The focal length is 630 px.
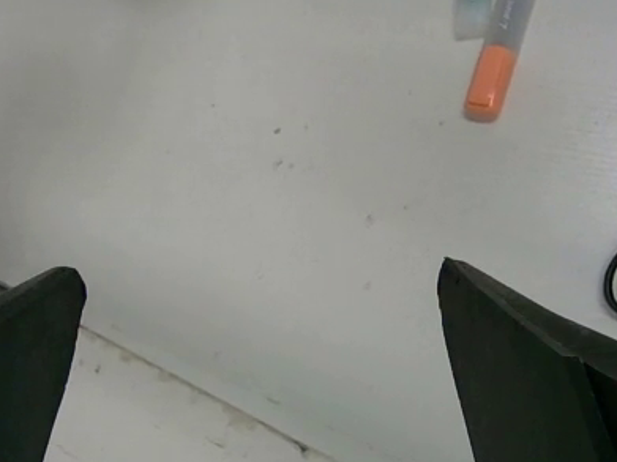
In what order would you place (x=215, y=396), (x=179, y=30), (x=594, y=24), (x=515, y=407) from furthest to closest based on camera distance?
(x=179, y=30)
(x=215, y=396)
(x=594, y=24)
(x=515, y=407)

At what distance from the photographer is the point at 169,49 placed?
1.813ft

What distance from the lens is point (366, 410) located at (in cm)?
41.6

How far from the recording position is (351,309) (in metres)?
0.433

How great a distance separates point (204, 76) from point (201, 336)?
0.721ft

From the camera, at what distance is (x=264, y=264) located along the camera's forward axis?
46.9 centimetres

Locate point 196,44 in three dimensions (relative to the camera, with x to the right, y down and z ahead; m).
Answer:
(-0.099, -0.165, 0.539)

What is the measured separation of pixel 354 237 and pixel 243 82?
0.167 m

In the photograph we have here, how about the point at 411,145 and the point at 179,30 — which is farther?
the point at 179,30

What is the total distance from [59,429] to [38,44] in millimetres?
389

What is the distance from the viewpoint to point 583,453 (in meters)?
0.082

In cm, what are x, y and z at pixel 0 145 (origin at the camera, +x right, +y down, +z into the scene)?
(-32.2, -8.9, 63.2)

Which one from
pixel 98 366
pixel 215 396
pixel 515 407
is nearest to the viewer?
pixel 515 407

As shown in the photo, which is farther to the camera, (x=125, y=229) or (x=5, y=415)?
(x=125, y=229)

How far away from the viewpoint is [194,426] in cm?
46.7

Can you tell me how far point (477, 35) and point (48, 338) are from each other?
38.1 centimetres

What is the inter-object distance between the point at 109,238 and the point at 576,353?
499mm

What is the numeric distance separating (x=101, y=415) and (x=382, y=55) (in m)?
0.360

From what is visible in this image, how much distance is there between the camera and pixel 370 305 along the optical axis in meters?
0.429

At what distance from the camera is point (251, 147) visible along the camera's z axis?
493 mm

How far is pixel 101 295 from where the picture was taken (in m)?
0.532

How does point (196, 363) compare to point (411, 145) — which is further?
point (196, 363)

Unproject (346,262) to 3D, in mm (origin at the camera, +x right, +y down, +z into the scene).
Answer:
(26, 22, 442)
